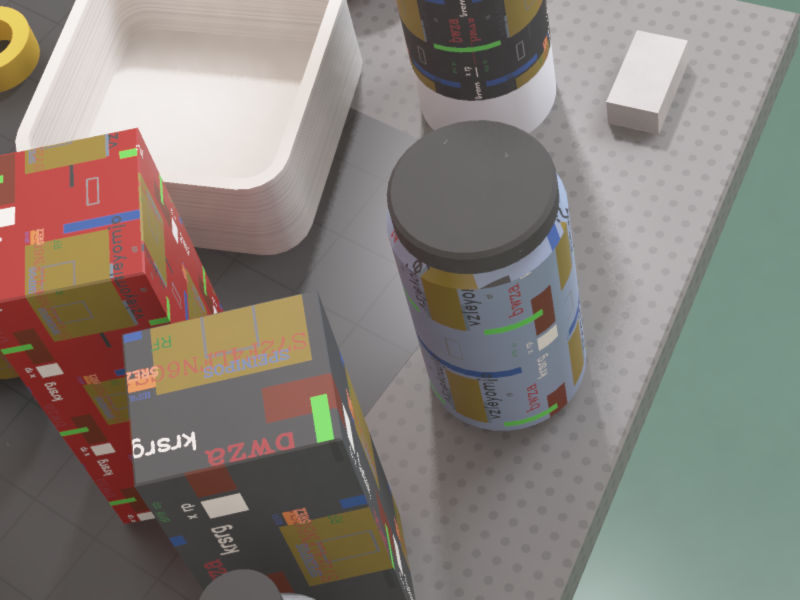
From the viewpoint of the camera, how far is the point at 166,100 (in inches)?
36.85

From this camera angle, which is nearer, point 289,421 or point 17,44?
point 289,421

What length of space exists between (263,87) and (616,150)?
0.677 feet

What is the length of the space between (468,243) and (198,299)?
0.13 metres

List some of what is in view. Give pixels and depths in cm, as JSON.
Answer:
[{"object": "block", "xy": [647, 82], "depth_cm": 86.9}, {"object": "box", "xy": [91, 288], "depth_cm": 62.9}]

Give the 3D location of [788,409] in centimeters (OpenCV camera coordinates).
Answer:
(36.5, 10.3, 153.4)

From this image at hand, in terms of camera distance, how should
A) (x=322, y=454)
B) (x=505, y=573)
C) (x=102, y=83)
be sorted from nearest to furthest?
1. (x=322, y=454)
2. (x=505, y=573)
3. (x=102, y=83)

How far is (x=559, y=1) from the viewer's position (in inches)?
36.78

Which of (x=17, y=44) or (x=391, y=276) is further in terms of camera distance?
(x=17, y=44)

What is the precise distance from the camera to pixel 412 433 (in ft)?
2.62

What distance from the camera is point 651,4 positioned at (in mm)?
922

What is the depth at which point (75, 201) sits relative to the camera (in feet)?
2.13

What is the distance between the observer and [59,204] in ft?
2.13

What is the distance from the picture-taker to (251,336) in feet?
1.98

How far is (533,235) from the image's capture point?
26.35 inches

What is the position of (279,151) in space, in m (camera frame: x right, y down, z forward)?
(-0.061, -0.076, 0.830)

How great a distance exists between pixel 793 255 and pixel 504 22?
887 mm

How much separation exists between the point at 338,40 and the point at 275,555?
13.43 inches
